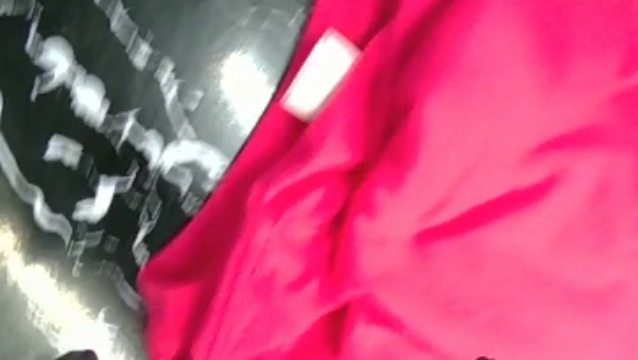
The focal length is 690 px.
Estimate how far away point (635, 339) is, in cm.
29.5
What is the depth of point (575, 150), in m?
0.254
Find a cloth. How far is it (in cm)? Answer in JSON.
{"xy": [531, 184], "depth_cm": 25.4}
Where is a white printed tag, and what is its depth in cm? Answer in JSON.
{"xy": [335, 55], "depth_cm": 23.4}
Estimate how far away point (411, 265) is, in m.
0.255
